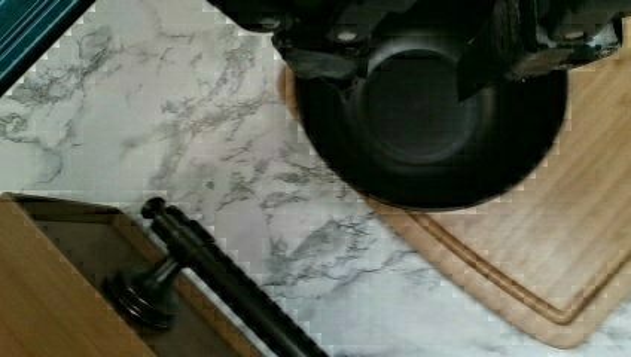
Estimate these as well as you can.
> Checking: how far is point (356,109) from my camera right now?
Approx. 13.8 inches
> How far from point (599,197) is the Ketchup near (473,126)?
Ketchup not found
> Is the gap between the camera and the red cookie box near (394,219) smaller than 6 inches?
Not in this picture
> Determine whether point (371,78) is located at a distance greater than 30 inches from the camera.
No
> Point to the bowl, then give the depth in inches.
(432,125), 13.6 inches
